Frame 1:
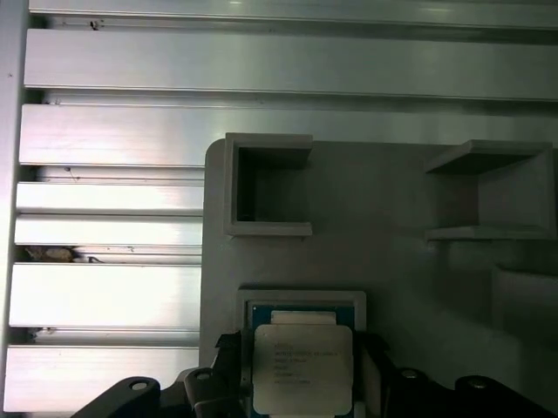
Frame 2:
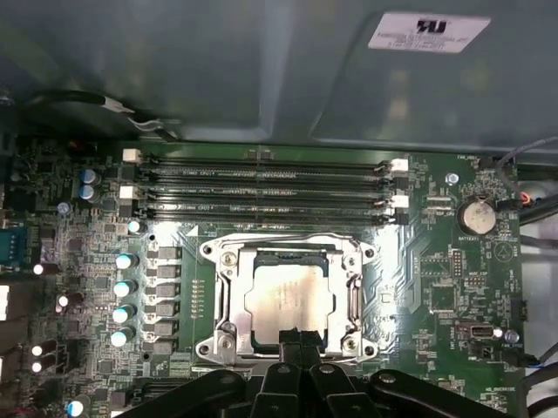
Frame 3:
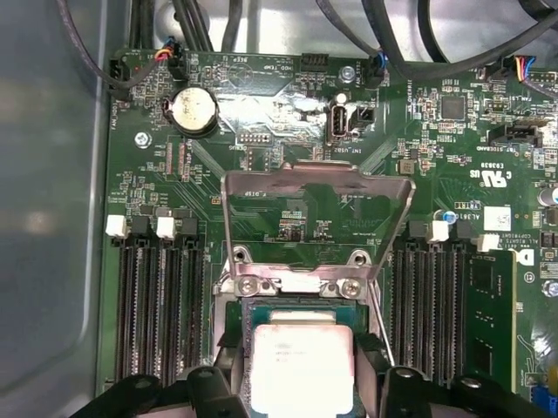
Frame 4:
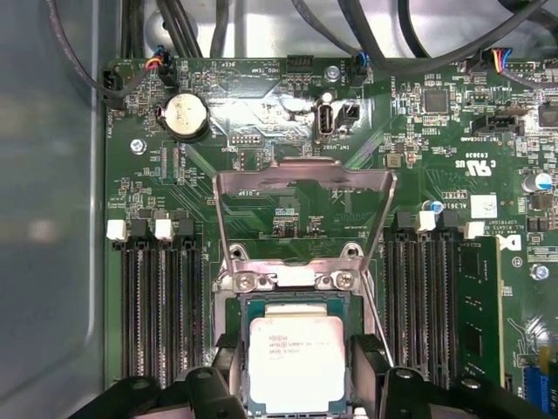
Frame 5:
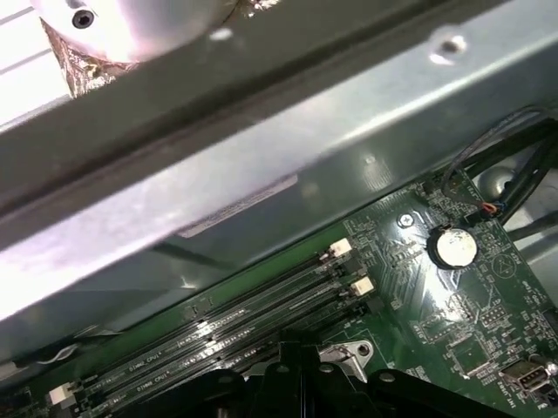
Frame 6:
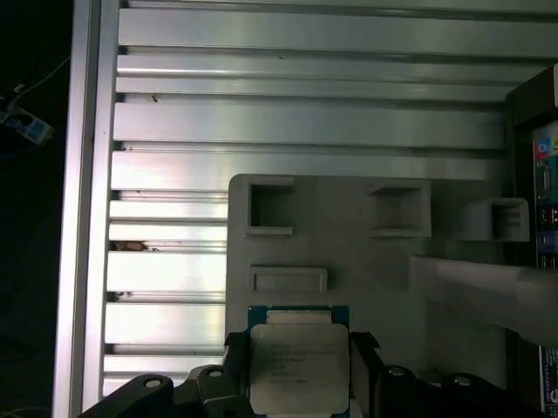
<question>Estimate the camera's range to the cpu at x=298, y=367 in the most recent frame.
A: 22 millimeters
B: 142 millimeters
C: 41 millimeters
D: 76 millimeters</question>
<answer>B: 142 millimeters</answer>
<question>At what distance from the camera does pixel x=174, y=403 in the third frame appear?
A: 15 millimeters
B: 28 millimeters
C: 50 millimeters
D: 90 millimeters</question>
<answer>D: 90 millimeters</answer>
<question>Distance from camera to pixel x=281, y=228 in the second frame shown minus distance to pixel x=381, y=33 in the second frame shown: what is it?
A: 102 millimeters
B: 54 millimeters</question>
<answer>A: 102 millimeters</answer>
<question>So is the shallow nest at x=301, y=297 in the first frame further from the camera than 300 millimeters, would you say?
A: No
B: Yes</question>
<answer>A: No</answer>
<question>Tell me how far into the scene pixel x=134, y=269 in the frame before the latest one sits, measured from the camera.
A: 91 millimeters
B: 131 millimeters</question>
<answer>A: 91 millimeters</answer>
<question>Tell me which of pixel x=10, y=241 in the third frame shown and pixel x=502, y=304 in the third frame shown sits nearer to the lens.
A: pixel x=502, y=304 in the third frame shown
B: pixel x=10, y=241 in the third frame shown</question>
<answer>B: pixel x=10, y=241 in the third frame shown</answer>
